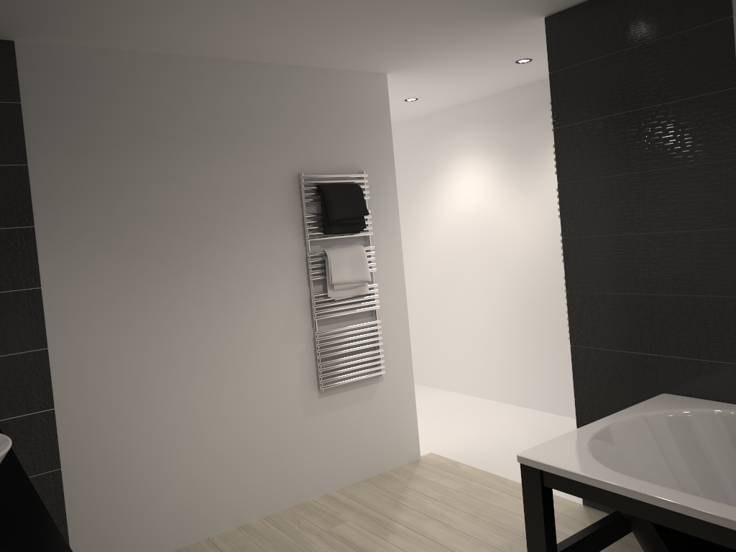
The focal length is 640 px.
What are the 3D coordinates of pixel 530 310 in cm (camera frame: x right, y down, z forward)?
(127, 44, 501)

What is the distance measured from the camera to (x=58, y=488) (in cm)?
293

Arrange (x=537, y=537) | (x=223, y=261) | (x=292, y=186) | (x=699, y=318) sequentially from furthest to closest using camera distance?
(x=292, y=186) → (x=223, y=261) → (x=699, y=318) → (x=537, y=537)

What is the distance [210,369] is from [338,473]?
1.06 meters

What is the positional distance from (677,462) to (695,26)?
178 cm

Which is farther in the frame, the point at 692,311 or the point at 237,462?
the point at 237,462

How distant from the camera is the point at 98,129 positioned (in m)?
3.07

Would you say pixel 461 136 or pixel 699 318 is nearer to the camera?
pixel 699 318

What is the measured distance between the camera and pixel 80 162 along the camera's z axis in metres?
3.02

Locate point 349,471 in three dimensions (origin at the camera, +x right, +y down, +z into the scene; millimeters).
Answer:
(-111, 1318, 3874)

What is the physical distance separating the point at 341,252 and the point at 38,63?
1.82 m

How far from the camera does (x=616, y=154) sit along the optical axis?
298 centimetres

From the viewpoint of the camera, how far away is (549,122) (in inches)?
185

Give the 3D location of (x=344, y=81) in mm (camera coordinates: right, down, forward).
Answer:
(-144, -1067, 3917)

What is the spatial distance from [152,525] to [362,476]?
1283 millimetres

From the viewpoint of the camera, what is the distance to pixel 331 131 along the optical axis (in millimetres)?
3852

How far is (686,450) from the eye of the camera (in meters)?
2.58

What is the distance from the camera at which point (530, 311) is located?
501 cm

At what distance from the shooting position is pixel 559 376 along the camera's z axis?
15.9 ft

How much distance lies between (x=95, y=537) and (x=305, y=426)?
1204mm

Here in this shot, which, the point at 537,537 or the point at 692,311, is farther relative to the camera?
the point at 692,311

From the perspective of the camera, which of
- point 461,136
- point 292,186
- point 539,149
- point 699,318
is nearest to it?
point 699,318

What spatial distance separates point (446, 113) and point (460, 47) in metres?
1.89
